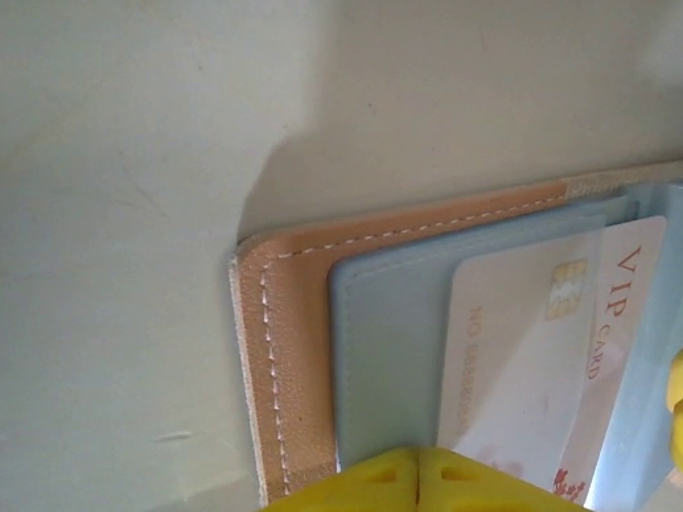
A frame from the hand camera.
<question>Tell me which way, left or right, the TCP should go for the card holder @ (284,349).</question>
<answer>left</answer>
